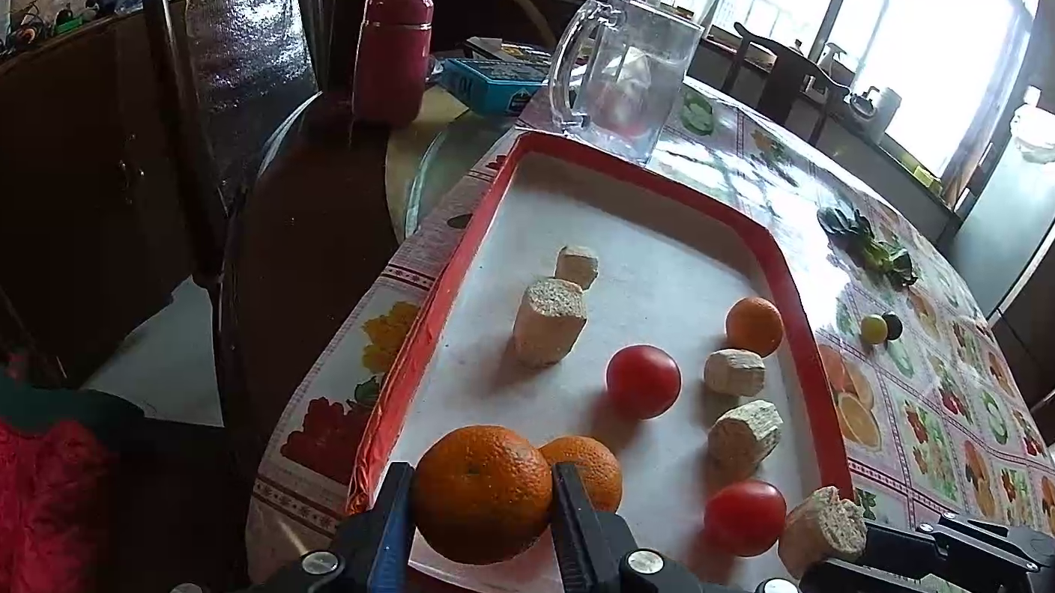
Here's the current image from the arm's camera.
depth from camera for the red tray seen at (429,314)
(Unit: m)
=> It's about 0.168 m away.
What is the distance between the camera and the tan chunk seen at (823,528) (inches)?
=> It's about 4.6 in away.
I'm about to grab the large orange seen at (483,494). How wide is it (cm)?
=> Just about 3.3 cm.
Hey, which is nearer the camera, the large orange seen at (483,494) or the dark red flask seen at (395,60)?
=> It looks like the large orange is nearer.
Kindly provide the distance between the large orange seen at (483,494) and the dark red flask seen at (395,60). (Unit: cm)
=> About 40.0 cm, straight-line.
